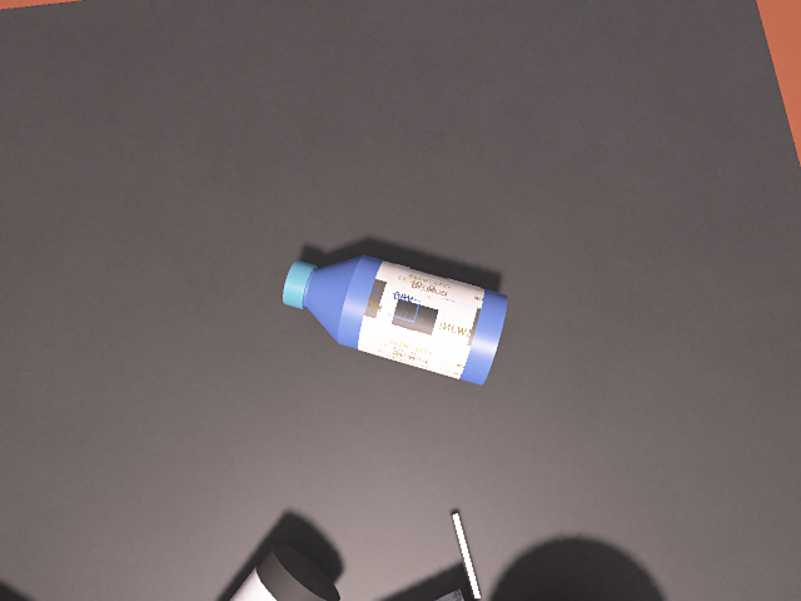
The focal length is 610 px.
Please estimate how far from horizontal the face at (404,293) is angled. Roughly 15 degrees
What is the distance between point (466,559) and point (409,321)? Roughly 0.158 m
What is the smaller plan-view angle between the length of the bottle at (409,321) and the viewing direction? Roughly 72 degrees
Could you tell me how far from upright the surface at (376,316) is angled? Roughly 70 degrees
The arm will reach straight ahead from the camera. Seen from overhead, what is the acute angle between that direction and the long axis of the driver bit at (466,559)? Roughly 13 degrees
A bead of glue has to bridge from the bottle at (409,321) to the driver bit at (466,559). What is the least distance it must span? Roughly 0.085 m
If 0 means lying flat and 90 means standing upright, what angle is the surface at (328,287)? Roughly 32 degrees
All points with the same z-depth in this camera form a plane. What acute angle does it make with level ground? Roughly 11 degrees
